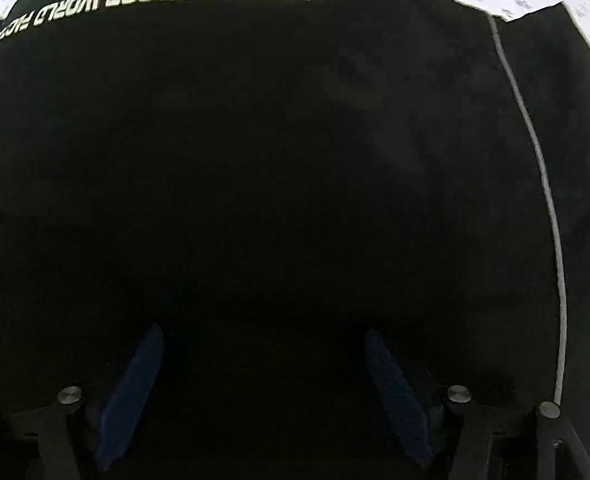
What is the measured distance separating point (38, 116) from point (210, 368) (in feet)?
0.433

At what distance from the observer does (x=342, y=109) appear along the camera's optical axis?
0.121m

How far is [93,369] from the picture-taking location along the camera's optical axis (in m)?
0.102

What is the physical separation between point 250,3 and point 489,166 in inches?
4.89

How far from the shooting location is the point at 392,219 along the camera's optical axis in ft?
0.387

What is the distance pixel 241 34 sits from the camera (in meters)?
0.122

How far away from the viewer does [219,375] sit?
10.4 cm

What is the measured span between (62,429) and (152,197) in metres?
0.083

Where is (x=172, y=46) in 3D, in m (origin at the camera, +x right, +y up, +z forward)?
(-0.050, 0.082, 0.120)

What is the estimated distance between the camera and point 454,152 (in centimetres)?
12.4

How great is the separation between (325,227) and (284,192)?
1.8 centimetres

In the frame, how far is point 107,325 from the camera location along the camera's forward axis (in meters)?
0.106

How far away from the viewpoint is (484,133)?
12.7cm

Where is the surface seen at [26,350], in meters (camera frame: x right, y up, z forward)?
(-0.107, -0.045, 0.100)

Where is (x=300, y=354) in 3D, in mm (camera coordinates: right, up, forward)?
(2, -39, 111)

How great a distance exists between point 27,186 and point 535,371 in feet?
0.762

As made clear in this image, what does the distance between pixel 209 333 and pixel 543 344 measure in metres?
0.140

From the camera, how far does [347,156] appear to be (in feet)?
0.391
